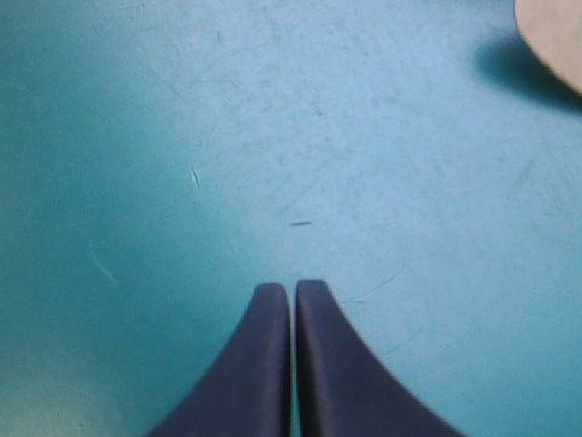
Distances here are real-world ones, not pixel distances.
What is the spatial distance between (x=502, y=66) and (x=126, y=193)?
0.573ft

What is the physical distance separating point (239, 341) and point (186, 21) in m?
0.208

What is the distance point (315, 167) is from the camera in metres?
0.254

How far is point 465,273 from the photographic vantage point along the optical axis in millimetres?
246

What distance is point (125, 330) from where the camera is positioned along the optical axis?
24.0 cm

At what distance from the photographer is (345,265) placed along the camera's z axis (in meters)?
0.246

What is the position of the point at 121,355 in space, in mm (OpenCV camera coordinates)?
(-66, 54, 238)

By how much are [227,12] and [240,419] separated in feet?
0.750

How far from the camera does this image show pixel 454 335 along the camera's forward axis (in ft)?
0.792

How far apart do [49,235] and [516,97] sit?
0.209 meters

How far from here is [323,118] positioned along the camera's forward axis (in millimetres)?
258

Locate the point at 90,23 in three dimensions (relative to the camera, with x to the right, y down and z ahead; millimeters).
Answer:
(-92, -89, 266)

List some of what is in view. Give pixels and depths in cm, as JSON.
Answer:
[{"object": "teal-green cover", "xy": [88, 91], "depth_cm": 25.9}]

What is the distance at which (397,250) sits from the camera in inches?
9.75

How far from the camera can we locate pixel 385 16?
268mm
